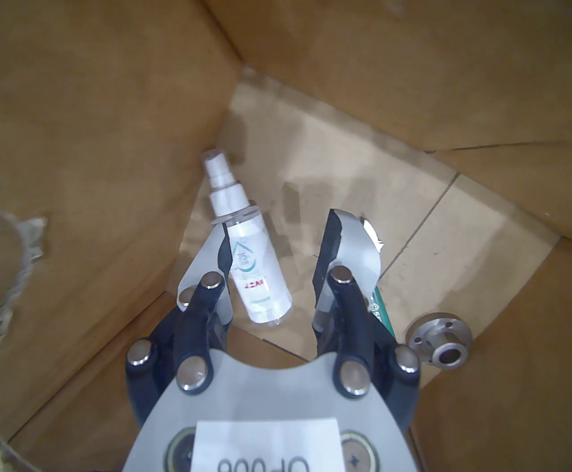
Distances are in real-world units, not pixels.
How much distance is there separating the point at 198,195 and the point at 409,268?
0.636 feet

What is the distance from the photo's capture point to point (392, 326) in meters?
0.197

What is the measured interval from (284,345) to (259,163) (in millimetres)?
184

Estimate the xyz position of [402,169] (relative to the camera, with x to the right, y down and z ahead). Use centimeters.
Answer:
(9.3, -4.2, 15.8)

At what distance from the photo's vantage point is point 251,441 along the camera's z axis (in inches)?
1.71

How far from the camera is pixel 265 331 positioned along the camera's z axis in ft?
0.721

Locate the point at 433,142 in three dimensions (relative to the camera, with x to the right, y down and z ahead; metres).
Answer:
(0.097, -0.052, 0.129)

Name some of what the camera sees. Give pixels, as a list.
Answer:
- white spray bottle (249,258)

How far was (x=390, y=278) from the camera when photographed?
0.597 ft

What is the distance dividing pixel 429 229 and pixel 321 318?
13.8 centimetres

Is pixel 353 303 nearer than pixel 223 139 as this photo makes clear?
Yes

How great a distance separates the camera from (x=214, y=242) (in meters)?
0.108

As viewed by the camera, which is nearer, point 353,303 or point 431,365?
point 353,303

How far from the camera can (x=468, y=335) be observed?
0.611 ft

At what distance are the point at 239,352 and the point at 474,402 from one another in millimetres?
219

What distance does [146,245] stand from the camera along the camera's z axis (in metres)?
0.147

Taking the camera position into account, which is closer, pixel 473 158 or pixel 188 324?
pixel 188 324

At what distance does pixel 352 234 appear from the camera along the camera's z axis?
0.329 ft
